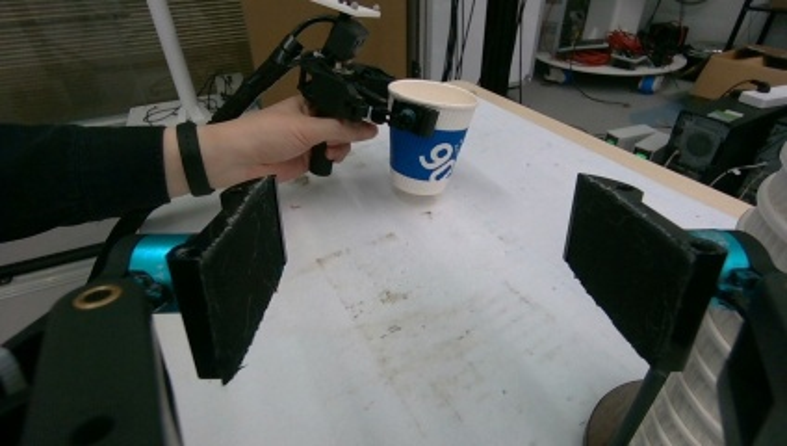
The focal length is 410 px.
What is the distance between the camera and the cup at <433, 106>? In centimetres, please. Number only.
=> 33.4
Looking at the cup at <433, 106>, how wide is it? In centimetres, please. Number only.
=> 6.5
